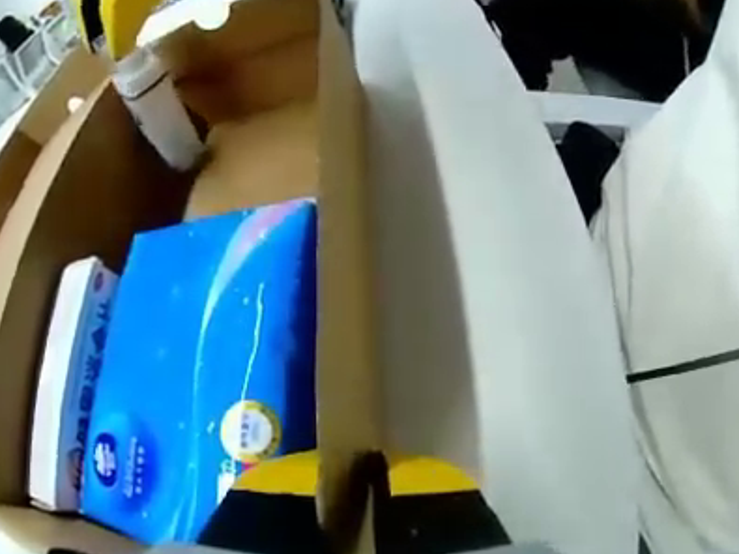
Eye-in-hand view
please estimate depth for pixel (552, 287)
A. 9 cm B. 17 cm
B
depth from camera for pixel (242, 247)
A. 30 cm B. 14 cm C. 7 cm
B
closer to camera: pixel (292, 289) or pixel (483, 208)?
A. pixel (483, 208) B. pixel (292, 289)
B
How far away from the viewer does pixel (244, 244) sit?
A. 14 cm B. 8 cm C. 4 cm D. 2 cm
A
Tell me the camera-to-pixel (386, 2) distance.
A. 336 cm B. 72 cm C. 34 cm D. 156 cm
C
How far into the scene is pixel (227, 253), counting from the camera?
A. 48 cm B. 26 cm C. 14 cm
C
